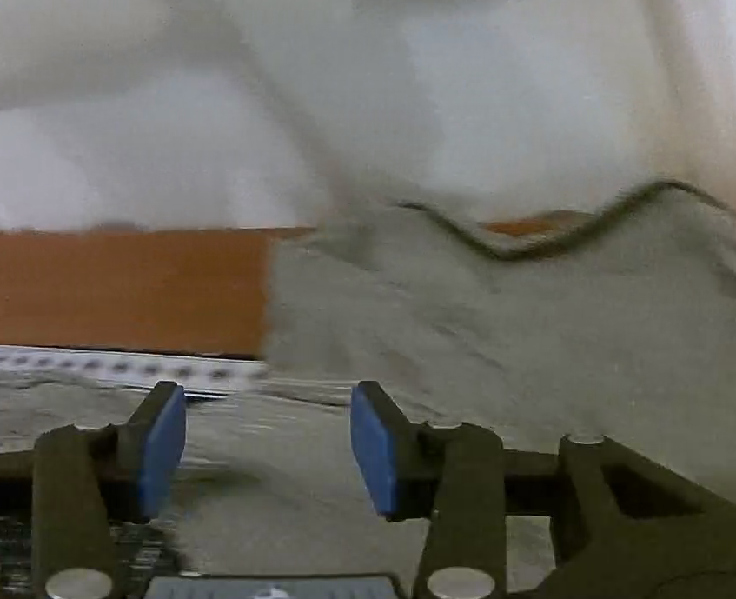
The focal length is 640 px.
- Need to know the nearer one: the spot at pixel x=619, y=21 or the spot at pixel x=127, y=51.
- The spot at pixel x=619, y=21.
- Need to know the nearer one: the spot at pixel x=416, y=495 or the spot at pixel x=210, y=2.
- The spot at pixel x=416, y=495.
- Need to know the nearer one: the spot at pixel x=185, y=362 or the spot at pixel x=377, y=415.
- The spot at pixel x=377, y=415.
